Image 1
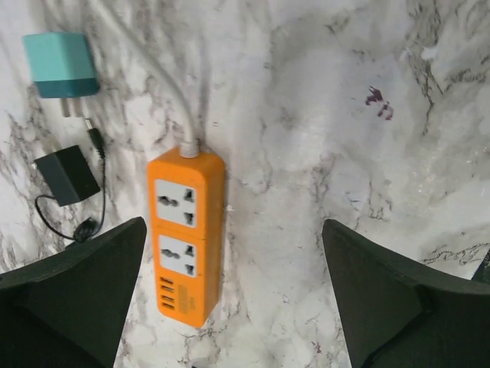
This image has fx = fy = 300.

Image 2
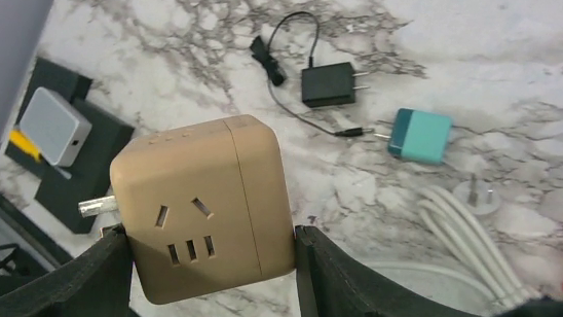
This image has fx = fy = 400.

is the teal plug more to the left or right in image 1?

Left

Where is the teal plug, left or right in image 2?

Right

